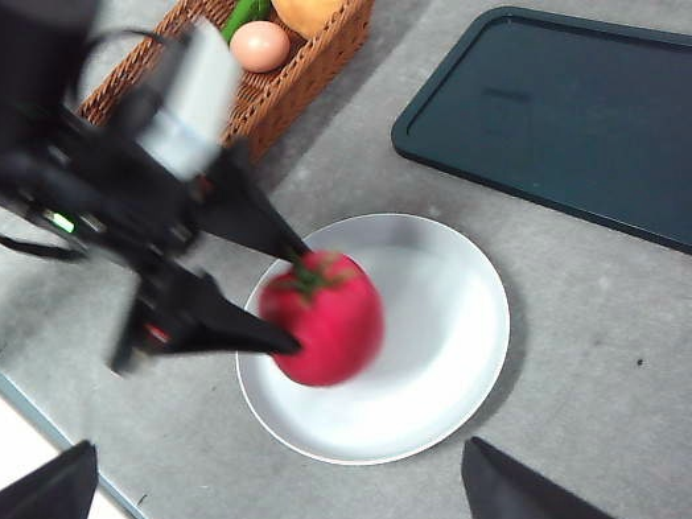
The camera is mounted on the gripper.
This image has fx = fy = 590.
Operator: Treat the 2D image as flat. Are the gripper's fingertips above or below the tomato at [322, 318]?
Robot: The gripper's fingertips appear below the tomato at [322, 318] in the 2D image.
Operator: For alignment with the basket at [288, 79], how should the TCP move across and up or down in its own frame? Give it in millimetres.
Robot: Move the gripper 7 millimetres right and 75 millimetres up.
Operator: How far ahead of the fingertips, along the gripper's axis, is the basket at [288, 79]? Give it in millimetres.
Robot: 410 millimetres or so.
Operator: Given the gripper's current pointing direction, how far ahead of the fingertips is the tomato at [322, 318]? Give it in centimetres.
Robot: About 19.0 centimetres.
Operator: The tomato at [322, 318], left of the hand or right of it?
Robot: For the tomato at [322, 318], it's right.
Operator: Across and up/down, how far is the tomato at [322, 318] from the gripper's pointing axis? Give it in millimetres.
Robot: To center the tomato at [322, 318] on the tool axis, the gripper moves 22 millimetres right and 44 millimetres down.
